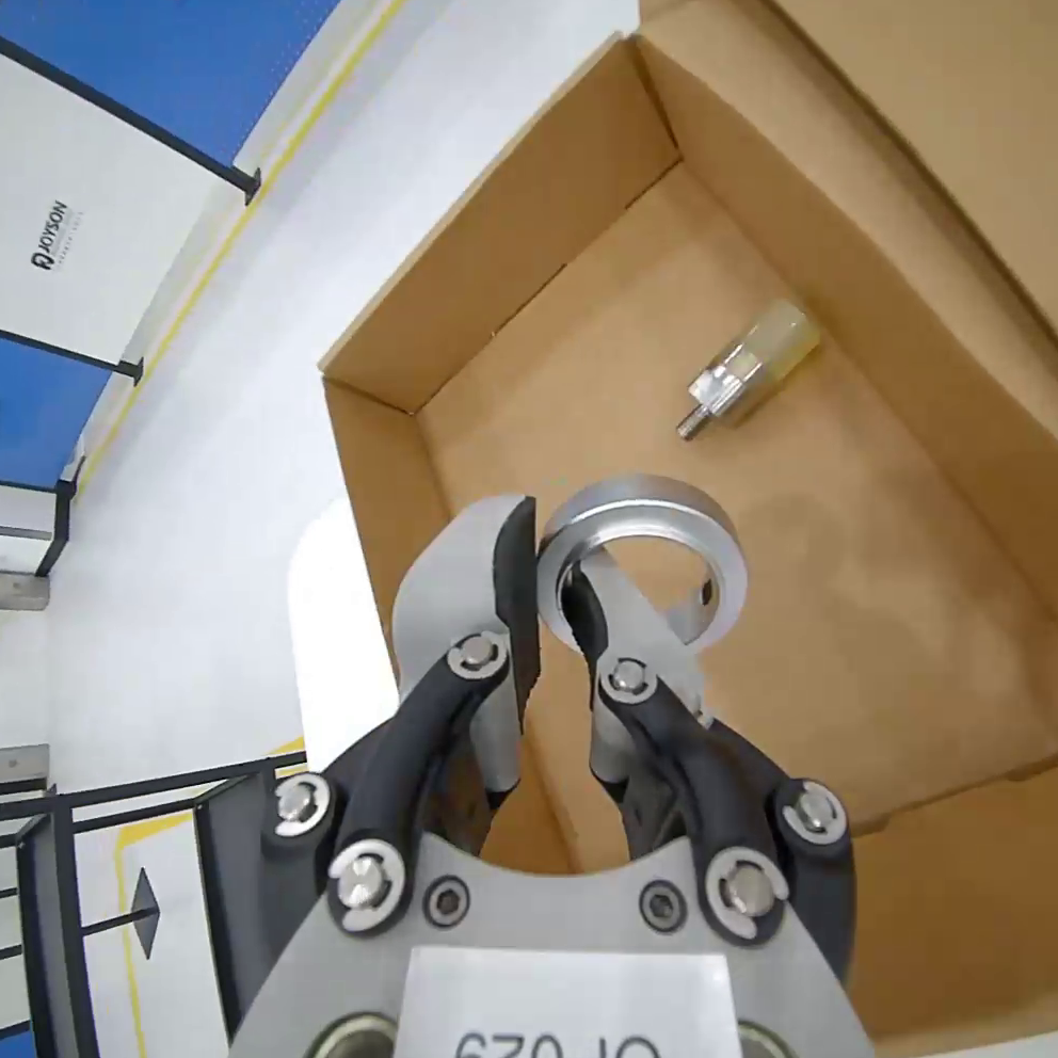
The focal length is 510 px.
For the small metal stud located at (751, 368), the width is 2.4 cm.
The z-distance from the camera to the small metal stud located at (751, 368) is 18.5 cm.
